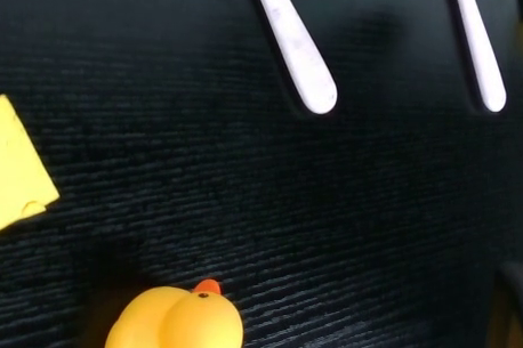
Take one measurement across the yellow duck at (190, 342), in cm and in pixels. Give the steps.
Real size: about 5.1 cm
Opposite edges: (106, 342), (241, 342)
Size in the image = 241 - 106 = 135 px
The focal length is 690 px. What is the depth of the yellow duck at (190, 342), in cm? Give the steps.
Distance from the camera = focal length * real size / size in the image = 690 * 5.1 / 135 = 26.1 cm
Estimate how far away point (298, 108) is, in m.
0.357
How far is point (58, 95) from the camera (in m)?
0.277
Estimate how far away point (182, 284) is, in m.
0.294
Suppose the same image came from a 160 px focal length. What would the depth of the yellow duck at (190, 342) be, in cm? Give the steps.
Distance from the camera = focal length * real size / size in the image = 160 * 5.1 / 135 = 6.0 cm
